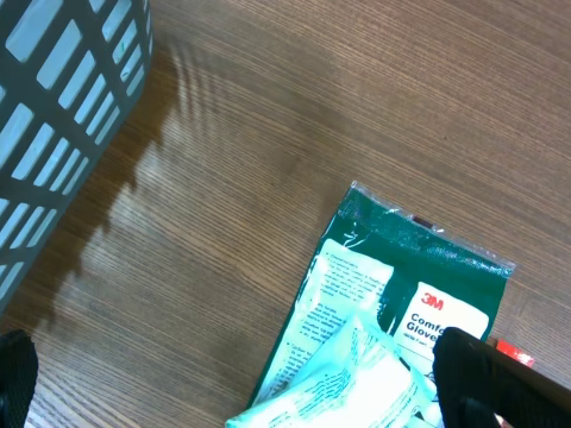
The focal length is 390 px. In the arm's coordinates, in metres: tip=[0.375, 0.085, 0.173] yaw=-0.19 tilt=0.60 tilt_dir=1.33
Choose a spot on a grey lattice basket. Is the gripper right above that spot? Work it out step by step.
Grey lattice basket: at (0, 81)
Where the gripper would land: (227, 297)
Offset right in the image ≈ -0.074 m
Offset up in the image ≈ 0.077 m
Image right, in the arm's axes = (cos(yaw), sin(yaw)) = (cos(-0.19), sin(-0.19)) = (0.982, -0.189)
Image up, in the arm's axes = (-sin(yaw), cos(yaw)) = (0.189, 0.982)
Move = offset right * image right + offset up * image up = -0.074 * (0.982, -0.189) + 0.077 * (0.189, 0.982) = (-0.058, 0.090) m
New position = tip + move = (0.375, 0.085) + (-0.058, 0.090) = (0.317, 0.175) m
Length of the move = sqrt((-0.058)^2 + 0.090^2) = 0.107 m
Lined up (within 0.02 m)? 0.107 >= 0.02, so no
